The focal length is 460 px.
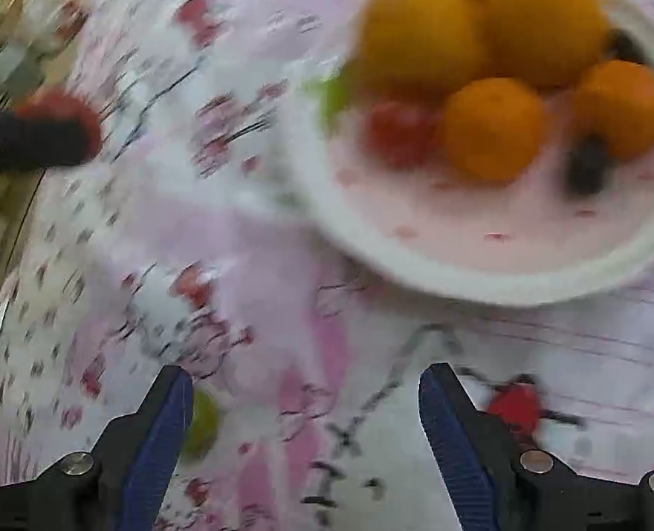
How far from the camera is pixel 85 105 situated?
0.471 feet

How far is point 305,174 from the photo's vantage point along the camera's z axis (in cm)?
18.9

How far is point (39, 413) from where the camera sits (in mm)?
208

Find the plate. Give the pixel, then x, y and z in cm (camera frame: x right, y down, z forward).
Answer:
(510,275), at (6.4, 0.4, 15.3)

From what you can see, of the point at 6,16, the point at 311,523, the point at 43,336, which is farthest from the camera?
the point at 6,16

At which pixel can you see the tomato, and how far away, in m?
[55, 111], 0.131 m

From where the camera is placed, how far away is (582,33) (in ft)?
0.516

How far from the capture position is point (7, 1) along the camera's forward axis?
1364mm

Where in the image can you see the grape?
(202, 423)

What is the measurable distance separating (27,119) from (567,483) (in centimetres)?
16.9

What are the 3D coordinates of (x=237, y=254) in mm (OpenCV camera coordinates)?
(-42, -5, 215)

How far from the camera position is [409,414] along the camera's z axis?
0.166 metres

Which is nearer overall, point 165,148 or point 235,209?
point 235,209

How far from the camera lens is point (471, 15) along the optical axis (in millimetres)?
173

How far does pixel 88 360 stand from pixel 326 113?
17.5 centimetres

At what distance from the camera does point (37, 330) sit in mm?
227

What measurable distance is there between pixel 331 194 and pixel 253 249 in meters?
0.051

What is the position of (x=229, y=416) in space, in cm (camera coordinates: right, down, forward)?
(-4.2, 6.5, 18.8)

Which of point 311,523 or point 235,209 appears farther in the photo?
point 235,209

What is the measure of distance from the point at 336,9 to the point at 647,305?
22.6 cm
